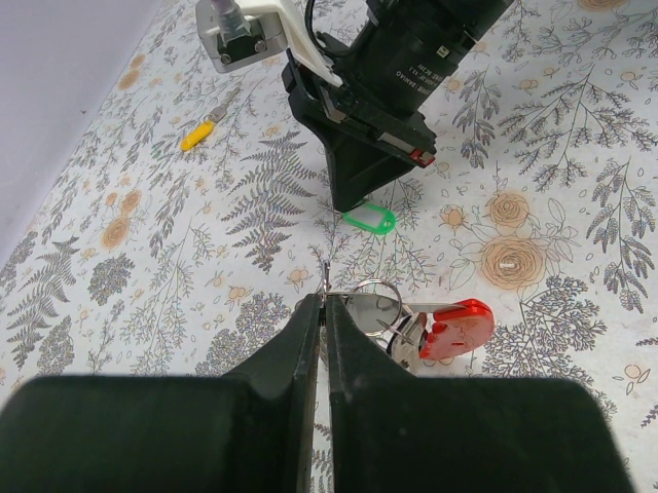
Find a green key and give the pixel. (369, 220)
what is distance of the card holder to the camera card holder not visible
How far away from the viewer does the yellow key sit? approx. 18.3 in
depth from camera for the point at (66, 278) approx. 17.7 in
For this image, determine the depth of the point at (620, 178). approx. 10.4 in
